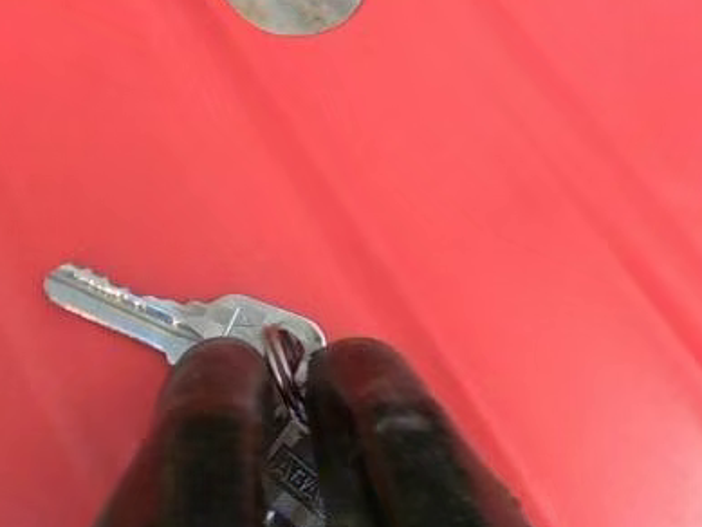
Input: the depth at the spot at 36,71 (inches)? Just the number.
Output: 5.0
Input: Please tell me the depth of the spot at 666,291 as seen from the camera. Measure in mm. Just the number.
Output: 127
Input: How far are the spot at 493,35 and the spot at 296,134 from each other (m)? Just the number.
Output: 0.043
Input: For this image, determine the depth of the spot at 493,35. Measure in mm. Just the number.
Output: 143
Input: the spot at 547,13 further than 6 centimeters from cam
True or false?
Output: True
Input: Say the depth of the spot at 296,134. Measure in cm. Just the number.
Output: 12.9
